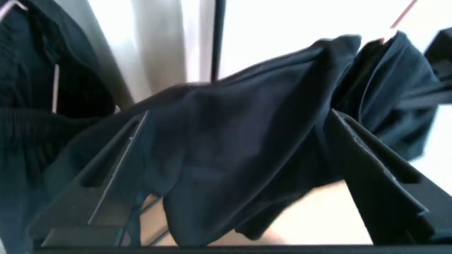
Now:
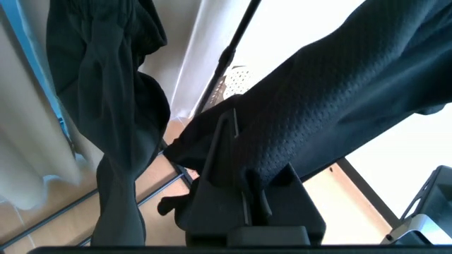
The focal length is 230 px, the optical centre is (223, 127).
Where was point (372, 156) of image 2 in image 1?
[433, 161]
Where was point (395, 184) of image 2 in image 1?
out of view
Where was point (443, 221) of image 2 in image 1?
out of view
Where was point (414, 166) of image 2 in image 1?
out of view
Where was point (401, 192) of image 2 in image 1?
out of view
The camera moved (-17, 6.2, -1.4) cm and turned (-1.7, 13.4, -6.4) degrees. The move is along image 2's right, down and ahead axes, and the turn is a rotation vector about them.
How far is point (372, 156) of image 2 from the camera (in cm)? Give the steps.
In image 1: (433, 161)
Lens distortion: small
With the camera's turn undone = (433, 161) rotated by (1.7, -13.4, 6.4) degrees = (346, 166)
Parallax in x = 346 - 372 = -26 px
Pixels from centre = 346 - 223 = 123 px
Depth = (focal length * move right - pixels from centre * move ahead) / parallax = (230 * (-17) - 123 * (-1.4)) / (-26) = (-3910 - (-172.2)) / (-26) = -3737.8 / (-26) = 143.8 cm
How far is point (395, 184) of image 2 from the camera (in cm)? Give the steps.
In image 1: out of view, so can't triangulate
Estimated depth ≈ 143.3 cm
